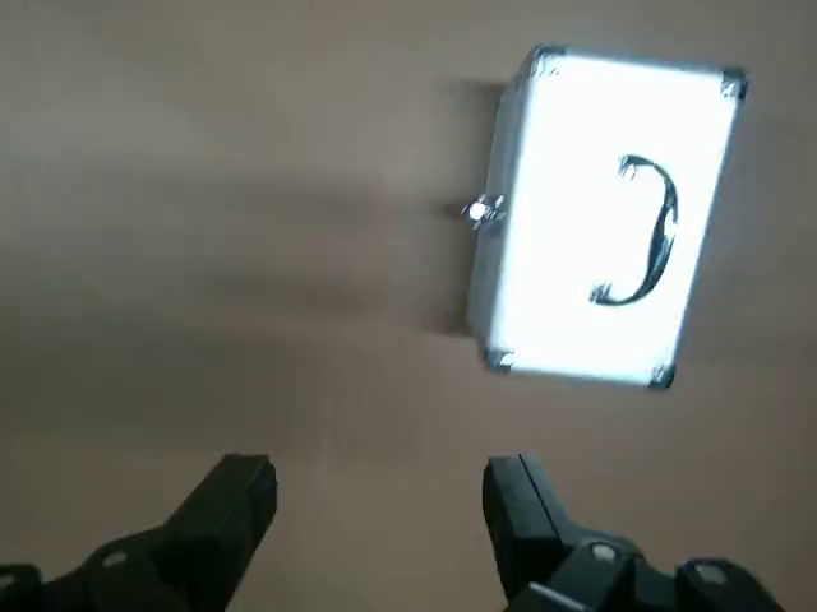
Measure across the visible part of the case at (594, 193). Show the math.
Real size ~ 24.8 cm
Opposite edges: (549, 372), (628, 61)
Size in the image = sqrt((628 - 549)**2 + (372 - 61)**2) = 321 px
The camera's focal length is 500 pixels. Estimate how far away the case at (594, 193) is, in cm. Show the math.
Distance = focal length * real size / size in the image = 500 * 24.8 / 321 = 38.6 cm
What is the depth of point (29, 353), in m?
0.56
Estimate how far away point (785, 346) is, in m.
0.55
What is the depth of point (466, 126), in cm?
49.9
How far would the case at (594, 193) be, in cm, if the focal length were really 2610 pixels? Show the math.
Distance = focal length * real size / size in the image = 2610 * 24.8 / 321 = 201.6 cm
